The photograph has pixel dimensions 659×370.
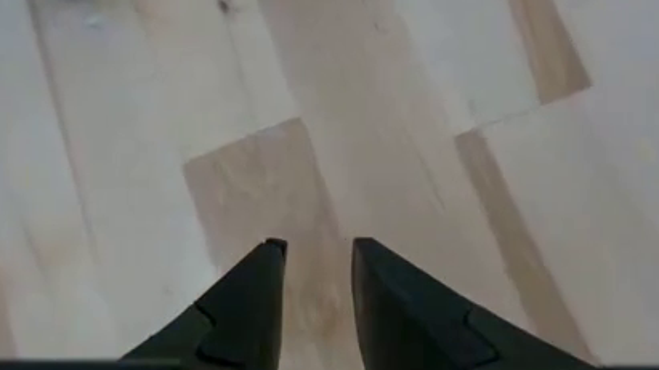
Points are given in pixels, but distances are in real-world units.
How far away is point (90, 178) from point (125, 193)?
16 mm

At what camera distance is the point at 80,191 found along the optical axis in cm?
18.8

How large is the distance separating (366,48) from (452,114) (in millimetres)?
36

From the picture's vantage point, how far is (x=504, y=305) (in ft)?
0.544

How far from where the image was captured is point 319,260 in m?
0.174

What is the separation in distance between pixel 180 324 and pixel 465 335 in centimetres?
3.7

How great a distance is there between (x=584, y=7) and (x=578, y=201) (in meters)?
0.061

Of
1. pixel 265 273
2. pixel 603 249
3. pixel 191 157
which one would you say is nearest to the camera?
pixel 265 273

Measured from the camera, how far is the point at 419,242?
0.560 ft

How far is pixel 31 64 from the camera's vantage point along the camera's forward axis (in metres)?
0.196

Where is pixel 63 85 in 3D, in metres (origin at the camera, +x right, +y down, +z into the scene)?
(-0.105, -0.039, 0.193)

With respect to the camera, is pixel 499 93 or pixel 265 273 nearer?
pixel 265 273

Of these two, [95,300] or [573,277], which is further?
[95,300]

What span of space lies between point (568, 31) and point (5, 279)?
0.718 ft

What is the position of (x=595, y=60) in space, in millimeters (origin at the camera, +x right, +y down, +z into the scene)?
(81, -39, 168)

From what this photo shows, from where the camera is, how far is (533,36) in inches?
6.72

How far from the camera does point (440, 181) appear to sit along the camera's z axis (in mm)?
171

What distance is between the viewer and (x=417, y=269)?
0.296ft

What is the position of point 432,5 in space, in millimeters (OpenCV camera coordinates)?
(34, -60, 176)

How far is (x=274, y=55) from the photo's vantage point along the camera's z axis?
0.182 m

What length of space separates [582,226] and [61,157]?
0.599 ft

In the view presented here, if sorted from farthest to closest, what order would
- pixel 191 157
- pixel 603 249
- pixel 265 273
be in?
pixel 191 157, pixel 603 249, pixel 265 273

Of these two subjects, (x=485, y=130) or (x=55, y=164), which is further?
(x=55, y=164)
